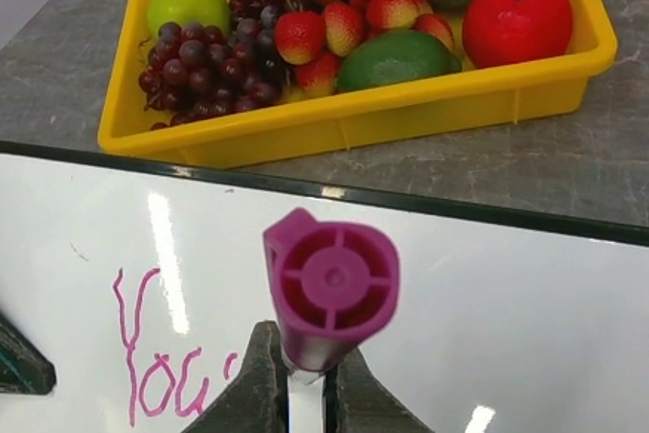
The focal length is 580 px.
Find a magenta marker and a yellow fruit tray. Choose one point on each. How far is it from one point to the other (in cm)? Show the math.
Magenta marker: pixel (331, 269), depth ≈ 6.4 cm
Yellow fruit tray: pixel (538, 89), depth ≈ 39.6 cm
Offset across the image ≈ 19.4 cm
Depth offset = 39.6 - 6.4 = 33.2 cm
Distance = √(offset across the image² + depth offset²) = √(19.4² + 33.2²) = 38.5 cm
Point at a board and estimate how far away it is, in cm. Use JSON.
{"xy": [551, 331], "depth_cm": 17.9}
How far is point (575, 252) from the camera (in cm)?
17.3
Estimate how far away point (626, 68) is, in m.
0.435
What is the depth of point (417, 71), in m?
0.405
